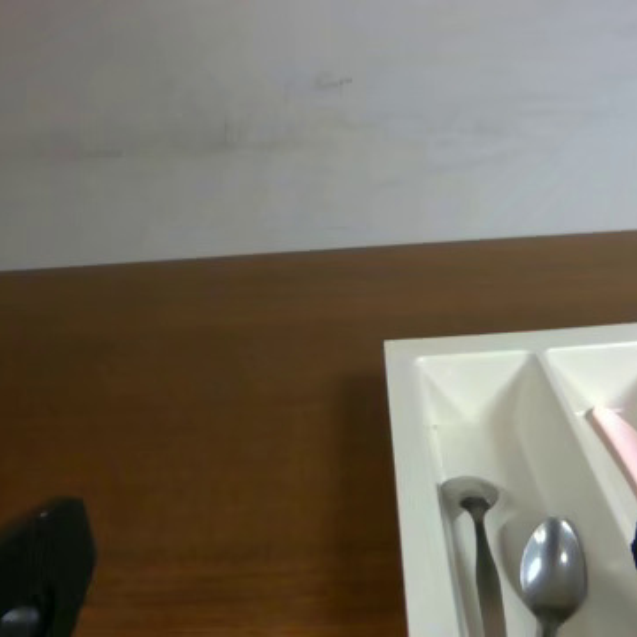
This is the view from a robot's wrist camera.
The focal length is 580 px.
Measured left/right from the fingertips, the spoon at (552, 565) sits 82 mm to the right.
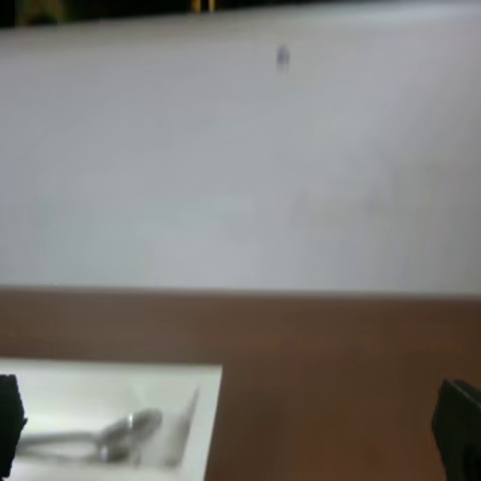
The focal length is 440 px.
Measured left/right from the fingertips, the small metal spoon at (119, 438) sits 94 mm to the left.
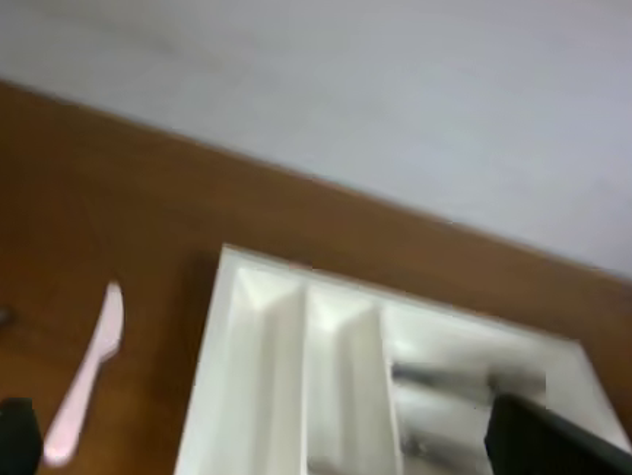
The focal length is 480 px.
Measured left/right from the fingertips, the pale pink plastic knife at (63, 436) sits 157 mm to the left.
